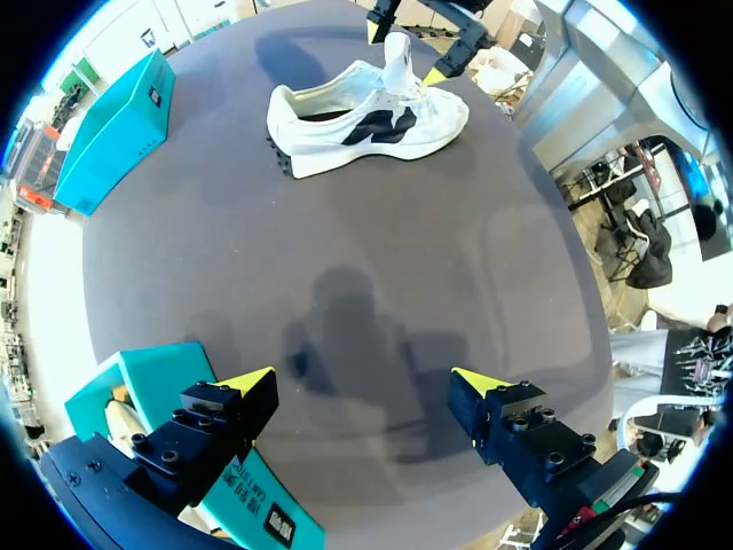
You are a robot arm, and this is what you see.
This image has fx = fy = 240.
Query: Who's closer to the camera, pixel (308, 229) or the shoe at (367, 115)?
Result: shoe at (367, 115)
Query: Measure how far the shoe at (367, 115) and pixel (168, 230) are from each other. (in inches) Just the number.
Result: 12.8
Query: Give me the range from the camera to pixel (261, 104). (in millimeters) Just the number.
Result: 317
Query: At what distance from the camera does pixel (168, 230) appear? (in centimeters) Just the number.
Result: 27.7
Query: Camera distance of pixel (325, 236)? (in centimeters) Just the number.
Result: 28.8
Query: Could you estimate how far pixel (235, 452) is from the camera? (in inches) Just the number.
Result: 2.3
